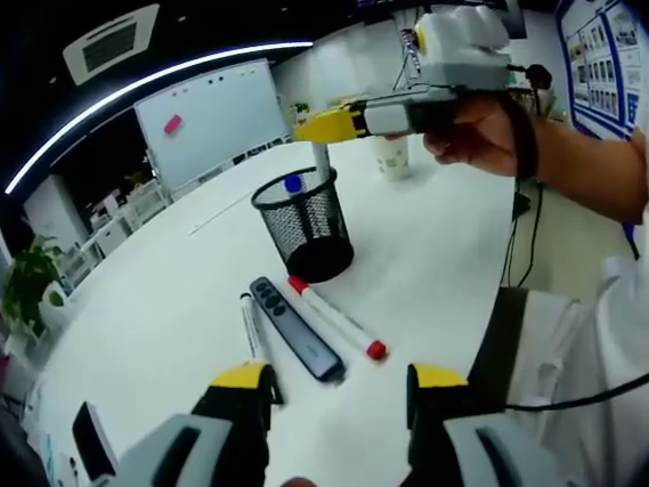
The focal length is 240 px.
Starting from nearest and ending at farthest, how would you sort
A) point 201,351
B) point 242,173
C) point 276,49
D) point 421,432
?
point 421,432 → point 201,351 → point 242,173 → point 276,49

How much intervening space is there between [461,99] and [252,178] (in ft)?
2.314

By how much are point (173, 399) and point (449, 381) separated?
0.243 metres

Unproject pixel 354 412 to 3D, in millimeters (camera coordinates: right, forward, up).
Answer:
(18, 132, -113)

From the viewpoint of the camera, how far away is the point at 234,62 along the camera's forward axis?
385.9cm

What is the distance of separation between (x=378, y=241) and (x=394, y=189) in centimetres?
14.4

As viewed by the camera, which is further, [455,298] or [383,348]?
[455,298]

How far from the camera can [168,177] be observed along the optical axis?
108.3cm

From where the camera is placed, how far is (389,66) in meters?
3.599

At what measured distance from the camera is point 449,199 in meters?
0.309

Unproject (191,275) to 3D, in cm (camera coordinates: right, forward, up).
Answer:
(-22.2, 35.2, -5.1)

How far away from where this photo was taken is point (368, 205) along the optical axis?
35.6 centimetres

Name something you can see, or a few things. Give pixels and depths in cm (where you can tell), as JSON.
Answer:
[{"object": "red-capped marker", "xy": [335, 315], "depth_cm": 19.2}, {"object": "dark laser pointer", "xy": [294, 327], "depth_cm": 19.4}, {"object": "white desk", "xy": [170, 303], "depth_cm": 30.3}, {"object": "thin white pen", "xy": [251, 325], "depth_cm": 20.9}, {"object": "blue-capped pen", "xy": [293, 183], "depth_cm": 19.1}, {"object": "black mesh pen holder", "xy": [305, 225]}]

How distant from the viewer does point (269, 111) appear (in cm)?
137.8

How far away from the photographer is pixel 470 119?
0.144 metres

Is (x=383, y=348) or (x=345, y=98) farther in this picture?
(x=345, y=98)

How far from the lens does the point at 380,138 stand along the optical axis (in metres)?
0.363

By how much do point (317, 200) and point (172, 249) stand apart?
443 mm
